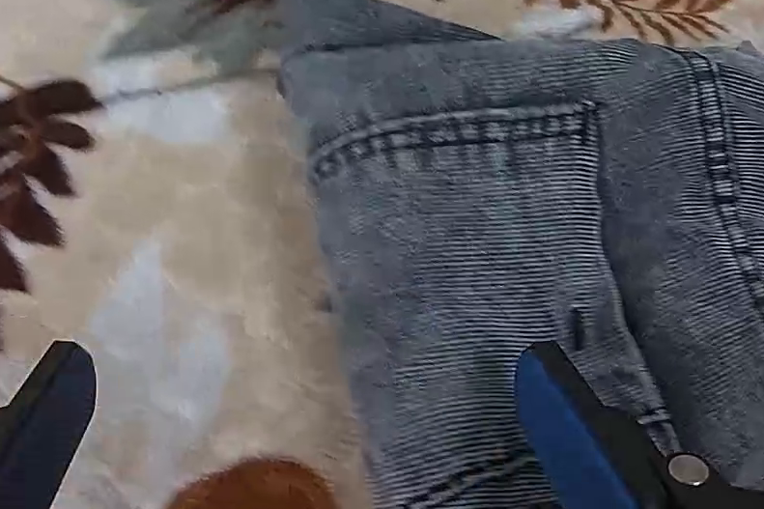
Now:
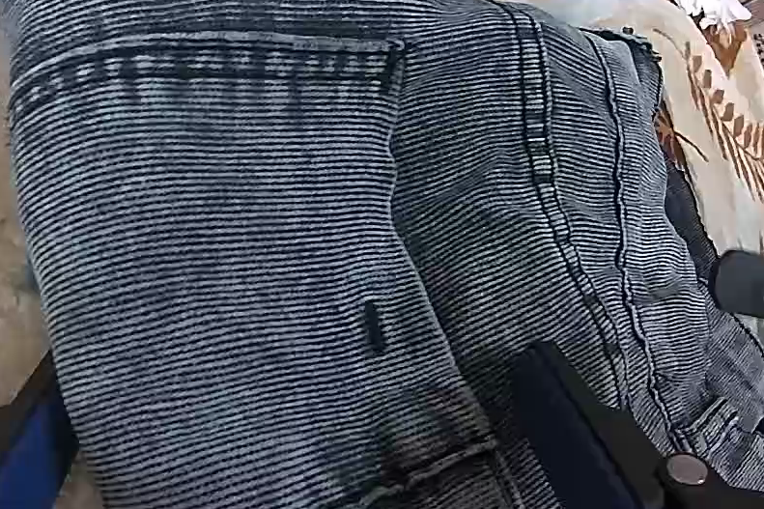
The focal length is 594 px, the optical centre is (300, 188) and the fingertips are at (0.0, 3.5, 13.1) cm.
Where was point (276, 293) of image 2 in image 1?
[499, 299]
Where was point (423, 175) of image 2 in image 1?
[621, 204]
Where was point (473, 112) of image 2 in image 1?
[661, 149]
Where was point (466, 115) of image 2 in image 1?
[654, 153]
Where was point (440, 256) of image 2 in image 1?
[636, 267]
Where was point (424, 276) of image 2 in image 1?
[621, 286]
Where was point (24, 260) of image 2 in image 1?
[323, 287]
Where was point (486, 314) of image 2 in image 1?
[671, 313]
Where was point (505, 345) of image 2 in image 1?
[687, 337]
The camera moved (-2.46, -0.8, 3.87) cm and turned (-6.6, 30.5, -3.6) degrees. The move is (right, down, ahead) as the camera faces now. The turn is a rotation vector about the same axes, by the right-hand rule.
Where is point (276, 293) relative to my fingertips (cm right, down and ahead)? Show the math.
Same point in image 1: (499, 299)
Lens distortion: too large to triangulate
Depth by eye ≈ 9.9 cm
Right of the camera = (x - centre x) × depth / focal length = (276 - 300) × 9.9 / 594 = -0.4 cm
Down from the camera = (y - centre y) × depth / focal length = (293 - 188) × 9.9 / 594 = 1.8 cm
Offset = (right, down, depth) - fingertips = (-0.4, 1.8, 9.9) - (0.0, 3.5, 13.1) = (-0.4, -1.7, -3.2) cm
Between the fingers? no
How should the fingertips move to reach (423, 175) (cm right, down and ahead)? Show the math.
Same point in image 1: (621, 204)
Lens distortion: too large to triangulate
Depth by eye ≈ 13.0 cm
Right of the camera = (x - centre x) × depth / focal length = (423 - 300) × 13.0 / 594 = 2.7 cm
Down from the camera = (y - centre y) × depth / focal length = (175 - 188) × 13.0 / 594 = -0.3 cm
Offset = (right, down, depth) - fingertips = (2.7, -0.3, 13.0) - (0.0, 3.5, 13.1) = (2.7, -3.8, -0.1) cm
Between the fingers? no
